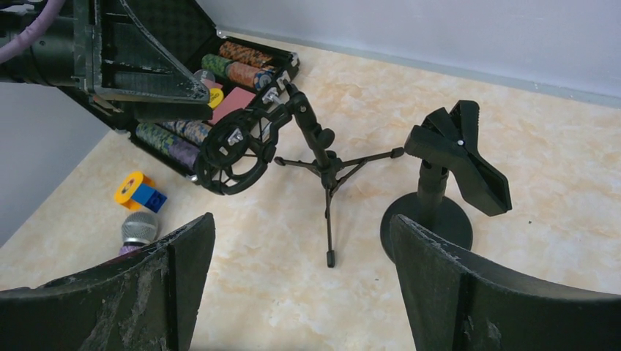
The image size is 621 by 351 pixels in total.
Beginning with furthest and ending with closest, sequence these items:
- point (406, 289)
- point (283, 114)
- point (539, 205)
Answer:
point (539, 205) > point (283, 114) > point (406, 289)

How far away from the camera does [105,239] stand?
0.535m

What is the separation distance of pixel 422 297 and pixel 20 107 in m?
0.769

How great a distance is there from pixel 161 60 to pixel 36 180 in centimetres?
59.6

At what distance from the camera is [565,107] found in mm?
438

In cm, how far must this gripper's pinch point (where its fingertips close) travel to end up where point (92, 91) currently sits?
19.4

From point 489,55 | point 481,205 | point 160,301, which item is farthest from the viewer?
point 489,55

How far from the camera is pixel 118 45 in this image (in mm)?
243

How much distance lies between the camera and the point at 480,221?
0.394 meters

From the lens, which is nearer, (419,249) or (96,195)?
(419,249)

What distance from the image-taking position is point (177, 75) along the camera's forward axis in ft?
0.850

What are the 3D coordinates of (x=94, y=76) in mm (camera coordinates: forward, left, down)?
(228, 157, -74)

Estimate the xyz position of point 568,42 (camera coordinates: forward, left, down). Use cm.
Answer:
(42.1, -34.7, -18.3)

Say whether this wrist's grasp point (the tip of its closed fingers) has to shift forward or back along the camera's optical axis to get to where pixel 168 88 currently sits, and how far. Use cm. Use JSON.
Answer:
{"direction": "forward", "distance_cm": 10.7}

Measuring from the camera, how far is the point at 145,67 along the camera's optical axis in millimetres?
250

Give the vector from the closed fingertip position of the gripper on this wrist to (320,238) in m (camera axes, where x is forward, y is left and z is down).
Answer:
(0.288, -0.017, 0.064)

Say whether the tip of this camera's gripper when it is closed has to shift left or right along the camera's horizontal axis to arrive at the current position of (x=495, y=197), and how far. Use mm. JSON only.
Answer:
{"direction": "right", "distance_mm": 122}

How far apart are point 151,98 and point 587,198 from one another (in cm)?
48.3

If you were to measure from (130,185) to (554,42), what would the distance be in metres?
0.681

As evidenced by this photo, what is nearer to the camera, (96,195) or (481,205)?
(481,205)

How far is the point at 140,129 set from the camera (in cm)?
58.2

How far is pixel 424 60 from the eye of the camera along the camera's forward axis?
0.564 meters

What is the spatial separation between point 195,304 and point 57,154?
0.731 m

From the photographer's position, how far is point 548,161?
1.339 ft

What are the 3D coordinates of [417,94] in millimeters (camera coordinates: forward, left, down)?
(515, -175, -135)

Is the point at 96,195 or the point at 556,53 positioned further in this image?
the point at 96,195

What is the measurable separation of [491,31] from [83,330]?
0.564 metres
